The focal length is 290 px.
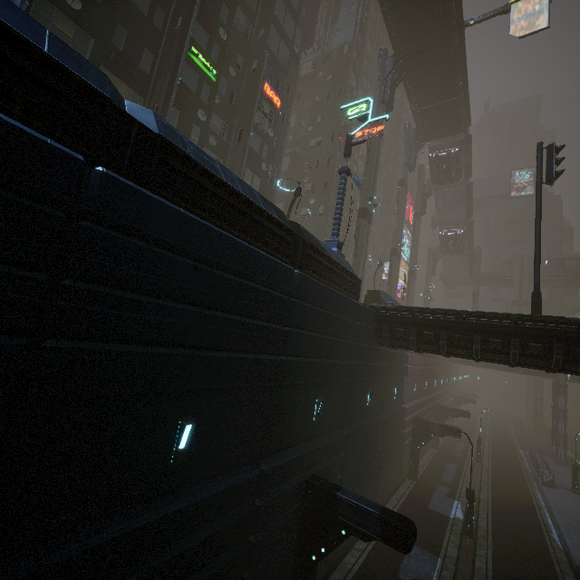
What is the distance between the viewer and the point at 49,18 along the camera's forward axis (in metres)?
11.8

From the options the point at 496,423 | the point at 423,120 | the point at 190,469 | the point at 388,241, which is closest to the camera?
the point at 190,469

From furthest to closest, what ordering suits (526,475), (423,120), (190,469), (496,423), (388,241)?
(496,423) > (388,241) > (423,120) > (526,475) > (190,469)

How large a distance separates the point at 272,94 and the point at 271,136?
326 cm

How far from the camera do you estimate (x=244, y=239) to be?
8.13m

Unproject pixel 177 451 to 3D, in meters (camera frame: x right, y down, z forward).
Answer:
(-2.39, 3.43, 6.14)

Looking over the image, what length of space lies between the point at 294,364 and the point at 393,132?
185 ft

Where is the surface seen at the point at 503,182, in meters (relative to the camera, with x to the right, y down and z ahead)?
(50.73, -25.53, 68.94)

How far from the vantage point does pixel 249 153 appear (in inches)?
842

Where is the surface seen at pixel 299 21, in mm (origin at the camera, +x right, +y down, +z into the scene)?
(934, -26364, 28453)

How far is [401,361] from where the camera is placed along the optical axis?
20.7 meters

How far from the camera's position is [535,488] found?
2653 centimetres

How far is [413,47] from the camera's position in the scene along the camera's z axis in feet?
88.6

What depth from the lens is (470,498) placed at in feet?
57.0

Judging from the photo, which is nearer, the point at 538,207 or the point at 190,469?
the point at 190,469

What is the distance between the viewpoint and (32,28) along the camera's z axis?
14.8 ft

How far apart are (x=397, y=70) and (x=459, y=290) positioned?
55.8 m

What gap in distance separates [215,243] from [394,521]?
9.45m

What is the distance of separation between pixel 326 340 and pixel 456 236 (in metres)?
45.5

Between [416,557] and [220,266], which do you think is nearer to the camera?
[220,266]

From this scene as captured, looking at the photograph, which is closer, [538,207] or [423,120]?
[538,207]

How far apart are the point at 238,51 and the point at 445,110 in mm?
24682

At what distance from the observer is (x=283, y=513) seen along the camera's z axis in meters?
9.27
